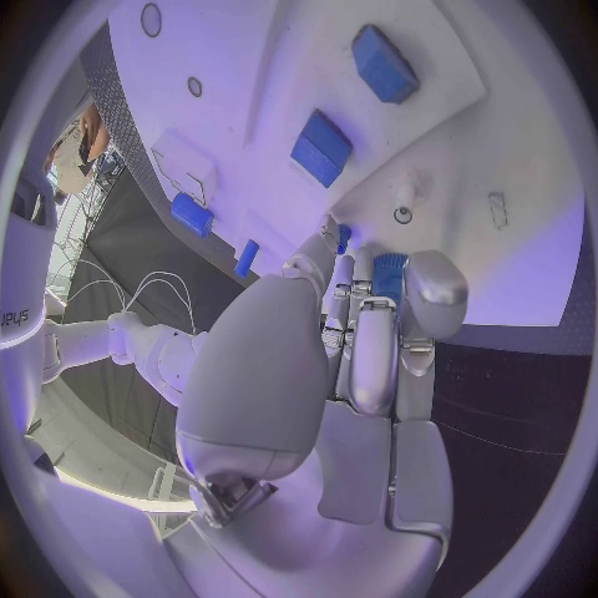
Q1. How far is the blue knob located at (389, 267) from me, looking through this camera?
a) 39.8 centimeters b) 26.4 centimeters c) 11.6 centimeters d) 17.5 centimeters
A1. c

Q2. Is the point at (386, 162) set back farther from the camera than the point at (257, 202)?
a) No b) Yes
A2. a

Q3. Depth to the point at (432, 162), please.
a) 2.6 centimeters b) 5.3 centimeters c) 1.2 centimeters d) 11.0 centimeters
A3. b

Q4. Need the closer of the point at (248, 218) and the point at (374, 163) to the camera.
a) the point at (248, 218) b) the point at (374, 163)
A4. b

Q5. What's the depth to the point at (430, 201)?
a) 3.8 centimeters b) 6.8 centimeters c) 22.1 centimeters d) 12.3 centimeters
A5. b

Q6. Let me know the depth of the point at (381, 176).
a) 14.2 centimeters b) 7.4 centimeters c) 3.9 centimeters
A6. b

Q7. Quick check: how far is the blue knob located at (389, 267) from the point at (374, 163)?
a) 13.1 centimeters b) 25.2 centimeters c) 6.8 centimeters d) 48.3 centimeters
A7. c

